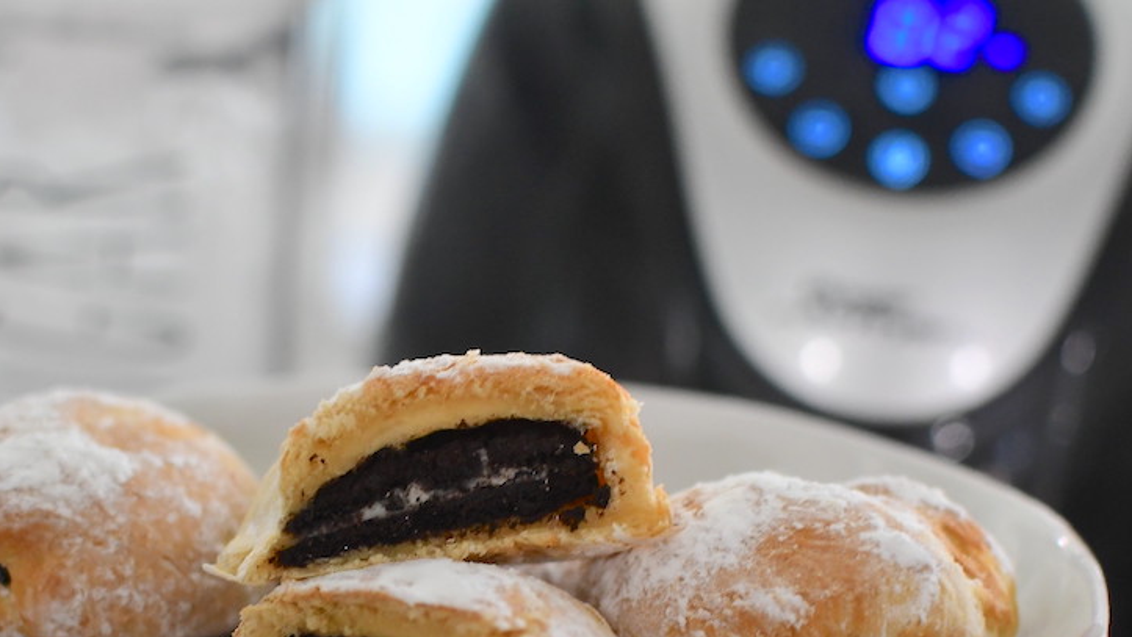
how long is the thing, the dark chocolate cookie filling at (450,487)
Along its longest axis, the dark chocolate cookie filling at (450,487) measures 46 millimetres.
